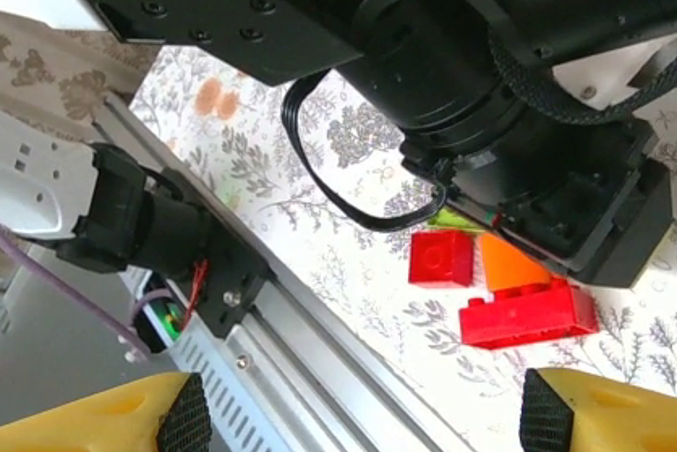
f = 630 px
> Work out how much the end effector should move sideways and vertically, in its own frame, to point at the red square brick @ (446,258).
right 5.2 cm, down 13.8 cm
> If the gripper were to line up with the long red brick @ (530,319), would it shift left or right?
right
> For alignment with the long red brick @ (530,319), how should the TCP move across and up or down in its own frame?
right 8.6 cm, down 13.4 cm
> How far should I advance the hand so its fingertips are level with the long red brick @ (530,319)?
around 18.0 cm
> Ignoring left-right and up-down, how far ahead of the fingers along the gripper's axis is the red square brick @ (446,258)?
around 24.1 cm
